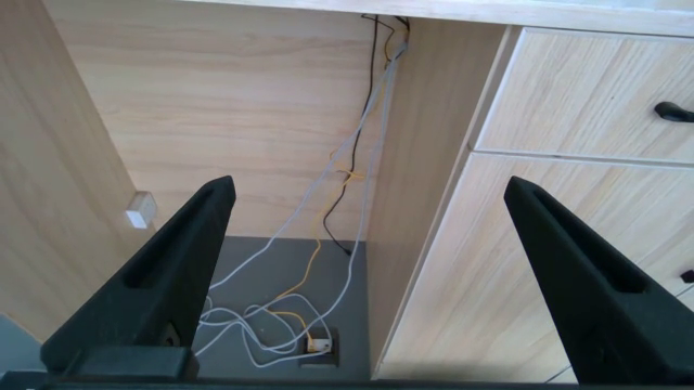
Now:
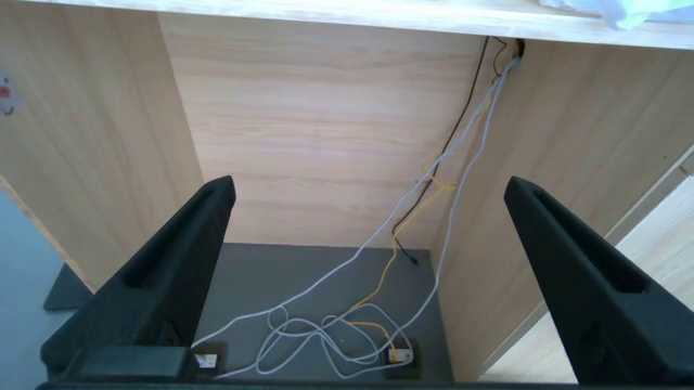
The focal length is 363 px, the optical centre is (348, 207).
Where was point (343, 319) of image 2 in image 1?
[266, 308]
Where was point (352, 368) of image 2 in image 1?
[268, 357]
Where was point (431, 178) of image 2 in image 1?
[351, 167]
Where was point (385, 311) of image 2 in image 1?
[310, 302]
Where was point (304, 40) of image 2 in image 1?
[194, 26]
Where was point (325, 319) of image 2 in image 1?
[249, 308]
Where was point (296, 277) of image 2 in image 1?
[226, 267]
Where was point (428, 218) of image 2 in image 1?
[357, 209]
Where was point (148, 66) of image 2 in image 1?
[28, 50]
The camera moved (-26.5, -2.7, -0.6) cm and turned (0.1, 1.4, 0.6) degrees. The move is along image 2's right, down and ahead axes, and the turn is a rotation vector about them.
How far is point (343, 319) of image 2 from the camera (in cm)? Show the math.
Same point in image 1: (266, 308)
Lens distortion: small
Without the rotation = (266, 308) rotated by (-0.1, -1.4, -0.6) degrees = (258, 310)
Shift in x = 258 - 343 = -85 px
Pixels from centre = 258 - 348 = -90 px
Depth = (focal length * move right - pixels from centre * move ahead) / shift = (363 * (-26.5) - (-90) * (-0.6)) / (-85) = (-9619.5 - 54) / (-85) = -9673.5 / (-85) = 113.8 cm
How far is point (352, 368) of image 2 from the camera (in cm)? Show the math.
Same point in image 1: (268, 357)
Lens distortion: small
Without the rotation = (268, 357) rotated by (-0.1, -1.4, -0.6) degrees = (260, 359)
Shift in x = 260 - 352 = -92 px
Pixels from centre = 260 - 348 = -88 px
Depth = (focal length * move right - pixels from centre * move ahead) / shift = (363 * (-26.5) - (-88) * (-0.6)) / (-92) = (-9619.5 - 52.8) / (-92) = -9672.3 / (-92) = 105.1 cm
